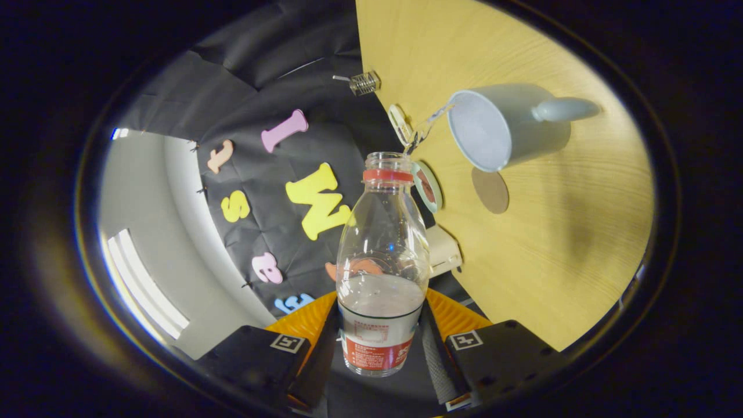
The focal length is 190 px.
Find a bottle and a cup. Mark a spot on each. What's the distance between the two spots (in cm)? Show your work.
Bottle: pixel (383, 271), depth ≈ 10.1 cm
Cup: pixel (509, 119), depth ≈ 8.4 cm
Offset in the image plane ≈ 13.4 cm
Depth offset = 10.1 - 8.4 = 1.7 cm
Distance = √(offset in the image plane² + depth offset²) = √(13.4² + 1.7²) = 13.5 cm
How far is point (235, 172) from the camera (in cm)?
90.3
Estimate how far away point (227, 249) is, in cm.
105.7
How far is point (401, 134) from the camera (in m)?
0.594
